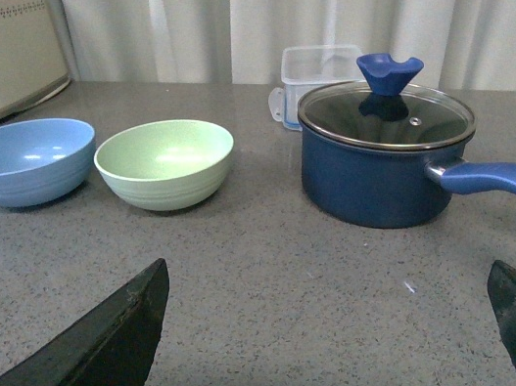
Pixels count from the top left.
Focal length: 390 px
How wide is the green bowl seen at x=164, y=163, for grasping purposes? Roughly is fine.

Maybe 12cm.

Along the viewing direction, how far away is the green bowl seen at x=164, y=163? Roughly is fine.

About 44cm.

